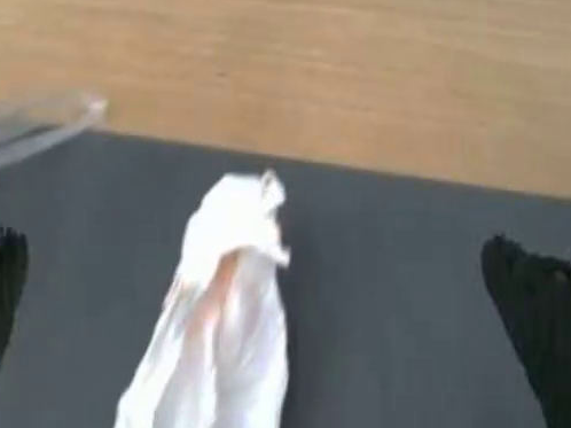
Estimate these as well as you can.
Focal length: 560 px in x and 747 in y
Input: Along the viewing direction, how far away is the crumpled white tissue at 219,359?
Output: about 0.213 m
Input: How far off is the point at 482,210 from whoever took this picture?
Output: about 0.307 m
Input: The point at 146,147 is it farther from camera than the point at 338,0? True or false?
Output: false
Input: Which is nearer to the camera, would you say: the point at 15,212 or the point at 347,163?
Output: the point at 15,212
